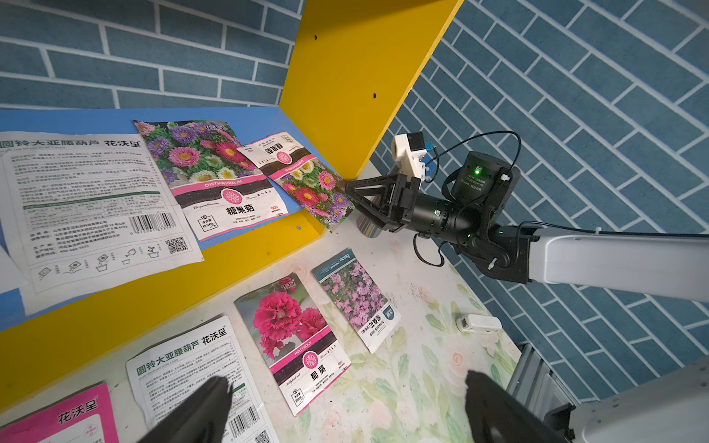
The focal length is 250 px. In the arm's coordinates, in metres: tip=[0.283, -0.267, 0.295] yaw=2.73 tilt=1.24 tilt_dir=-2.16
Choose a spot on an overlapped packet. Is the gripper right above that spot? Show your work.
Overlapped packet: at (226, 179)
Spot straight below the gripper: (233, 441)
Offset right in the image ≈ -0.094 m
Offset up in the image ≈ 0.223 m
Image right, in the arm's axes = (cos(yaw), sin(yaw)) = (cos(2.73), sin(2.73)) = (-0.916, 0.400)
Image up, in the arm's axes = (-sin(yaw), cos(yaw)) = (-0.400, -0.916)
Move = offset right * image right + offset up * image up = -0.094 * (-0.916, 0.400) + 0.223 * (-0.400, -0.916) = (-0.003, -0.242) m
Target = tip + move = (0.283, -0.267) + (-0.003, -0.242) = (0.280, -0.509) m
Length of the move = sqrt((-0.003)^2 + (-0.242)^2) = 0.242 m
Lined up (within 0.02 m)? 0.242 >= 0.02, so no
